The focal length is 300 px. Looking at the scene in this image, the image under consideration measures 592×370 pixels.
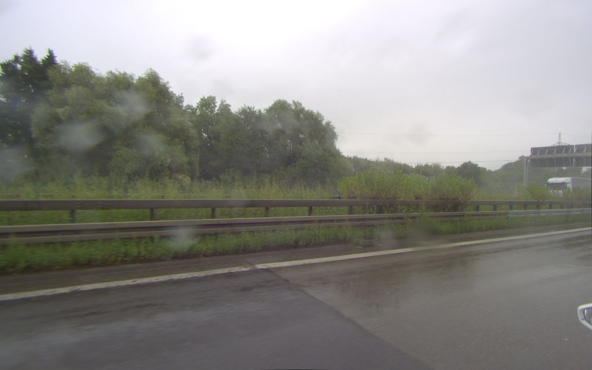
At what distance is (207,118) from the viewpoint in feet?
169

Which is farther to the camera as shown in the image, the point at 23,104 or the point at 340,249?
the point at 23,104

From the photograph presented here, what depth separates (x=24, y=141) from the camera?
4409 centimetres

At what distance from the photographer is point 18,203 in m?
5.22

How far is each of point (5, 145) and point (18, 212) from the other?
47.7 meters

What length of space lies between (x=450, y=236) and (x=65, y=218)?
10.9 metres

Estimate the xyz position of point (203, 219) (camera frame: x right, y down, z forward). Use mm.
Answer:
(-2038, 672, 6538)

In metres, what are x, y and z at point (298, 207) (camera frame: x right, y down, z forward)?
(-0.01, 0.54, 8.65)

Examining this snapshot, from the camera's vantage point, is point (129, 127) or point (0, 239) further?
point (129, 127)

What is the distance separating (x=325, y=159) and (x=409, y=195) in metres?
23.8

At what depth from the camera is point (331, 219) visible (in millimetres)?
7965

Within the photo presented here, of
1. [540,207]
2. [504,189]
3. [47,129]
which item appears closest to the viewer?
[540,207]

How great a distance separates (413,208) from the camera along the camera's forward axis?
34.8 feet

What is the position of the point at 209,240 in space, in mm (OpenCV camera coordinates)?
(-1909, 1106, 6545)

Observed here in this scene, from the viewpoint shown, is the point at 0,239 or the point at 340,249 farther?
the point at 340,249

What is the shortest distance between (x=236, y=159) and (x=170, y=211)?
3179 cm

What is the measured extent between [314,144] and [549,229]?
24.6 meters

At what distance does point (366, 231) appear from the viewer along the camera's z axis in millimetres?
8832

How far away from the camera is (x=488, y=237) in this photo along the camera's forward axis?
963 cm

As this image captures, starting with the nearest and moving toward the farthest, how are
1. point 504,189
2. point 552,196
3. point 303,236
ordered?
point 303,236
point 504,189
point 552,196

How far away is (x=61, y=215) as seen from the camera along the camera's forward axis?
584 cm

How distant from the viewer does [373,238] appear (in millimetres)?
8810

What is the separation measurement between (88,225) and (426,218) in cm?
909
